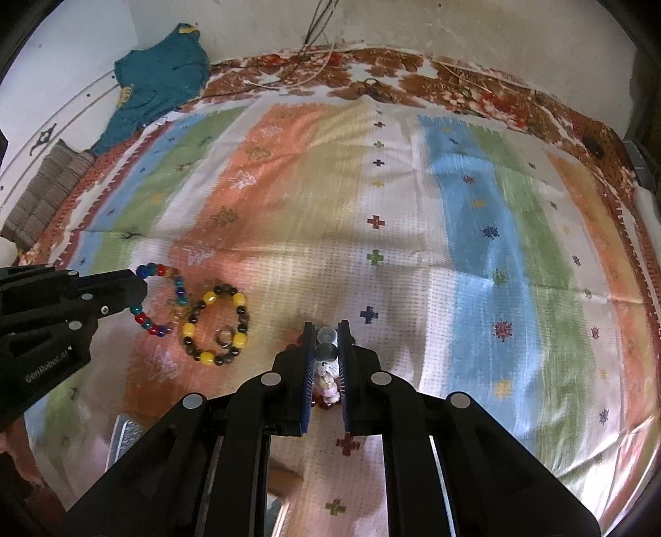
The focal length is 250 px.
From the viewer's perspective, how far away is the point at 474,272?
236 mm

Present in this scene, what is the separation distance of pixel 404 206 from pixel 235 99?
21.70 inches

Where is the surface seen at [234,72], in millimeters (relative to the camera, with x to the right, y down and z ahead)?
(-316, -656, 604)

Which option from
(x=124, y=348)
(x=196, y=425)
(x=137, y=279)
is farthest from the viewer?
(x=124, y=348)

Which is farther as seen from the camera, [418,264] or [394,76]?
[394,76]

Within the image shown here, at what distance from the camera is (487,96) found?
1.577 ft

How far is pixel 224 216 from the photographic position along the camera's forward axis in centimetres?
30.3

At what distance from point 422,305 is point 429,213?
0.409 feet

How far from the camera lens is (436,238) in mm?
268

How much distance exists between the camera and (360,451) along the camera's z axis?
16.1cm

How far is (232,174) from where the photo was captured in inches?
13.52

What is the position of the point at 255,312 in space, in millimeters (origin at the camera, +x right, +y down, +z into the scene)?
(-73, 41, 236)

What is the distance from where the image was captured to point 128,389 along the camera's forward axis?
7.04 inches

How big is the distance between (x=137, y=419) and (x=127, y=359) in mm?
66

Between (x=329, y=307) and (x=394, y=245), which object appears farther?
(x=394, y=245)

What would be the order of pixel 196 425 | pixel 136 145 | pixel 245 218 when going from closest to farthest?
pixel 196 425, pixel 245 218, pixel 136 145

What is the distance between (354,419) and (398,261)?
193 millimetres

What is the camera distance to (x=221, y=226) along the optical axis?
29.5 centimetres

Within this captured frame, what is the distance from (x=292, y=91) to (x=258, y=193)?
0.395 m

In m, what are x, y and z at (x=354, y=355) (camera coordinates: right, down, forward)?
(0.009, 0.033, 0.095)

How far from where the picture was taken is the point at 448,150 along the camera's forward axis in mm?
361

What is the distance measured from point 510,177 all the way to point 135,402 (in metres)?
0.604

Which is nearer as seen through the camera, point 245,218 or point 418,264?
point 418,264
